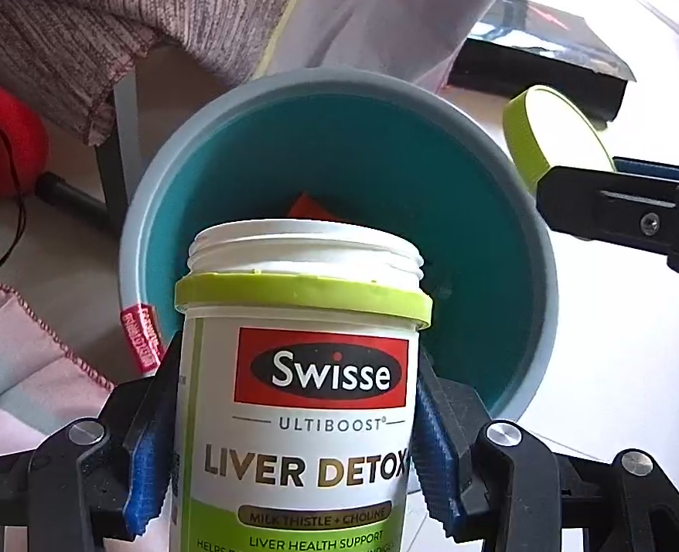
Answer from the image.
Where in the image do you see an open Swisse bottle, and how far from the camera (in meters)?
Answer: (297, 459), 0.07 metres
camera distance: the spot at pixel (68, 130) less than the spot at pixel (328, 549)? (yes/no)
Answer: no
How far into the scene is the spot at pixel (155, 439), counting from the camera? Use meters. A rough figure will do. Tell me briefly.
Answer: About 0.08 metres.
